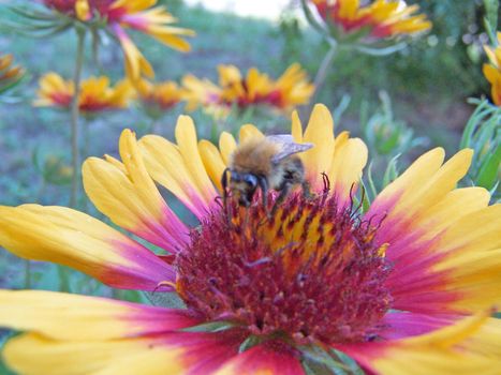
the flower disc florets at (288, 271) depth (from camera) (millimeters)	132
the flower disc florets at (288, 271) max extent (millimeters)	29
viewer distance to the yellow petal at (132, 197) (millimeters)	141
